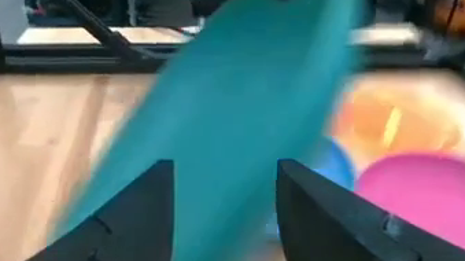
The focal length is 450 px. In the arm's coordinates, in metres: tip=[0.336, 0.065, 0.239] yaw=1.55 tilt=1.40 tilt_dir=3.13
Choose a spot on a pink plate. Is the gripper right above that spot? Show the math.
Pink plate: at (447, 194)
Where the gripper would land: below the picture
Gap right in the picture ~ 0.252 m
Gap up in the picture ~ 0.259 m
Picture right, in the arm's axes = (cos(yaw), sin(yaw)) = (cos(1.55), sin(1.55)) = (0.021, 1.000)
Picture up, in the arm's axes = (-sin(yaw), cos(yaw)) = (-1.000, 0.021)
Move = gap right * picture right + gap up * picture up = 0.252 * (0.021, 1.000) + 0.259 * (-1.000, 0.021) = (-0.254, 0.257) m
New position = tip + move = (0.336, 0.065) + (-0.254, 0.257) = (0.082, 0.322) m
Length of the move = sqrt((-0.254)**2 + 0.257**2) = 0.361 m
Lined up (within 0.02 m)? 0.361 >= 0.02, so no
